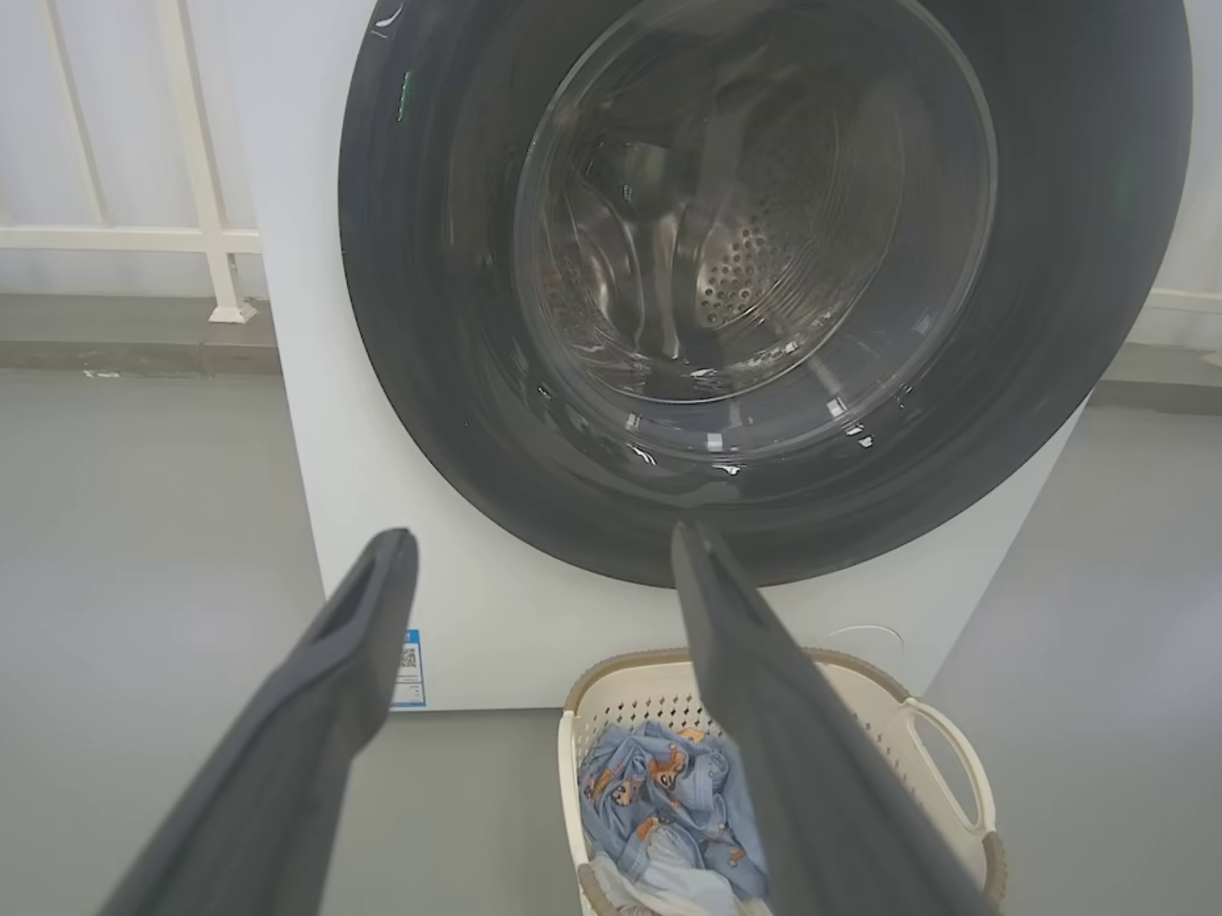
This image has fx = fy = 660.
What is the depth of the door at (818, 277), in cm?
37.5
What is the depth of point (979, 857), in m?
0.408
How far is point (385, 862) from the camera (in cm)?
49.8
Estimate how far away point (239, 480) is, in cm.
89.9
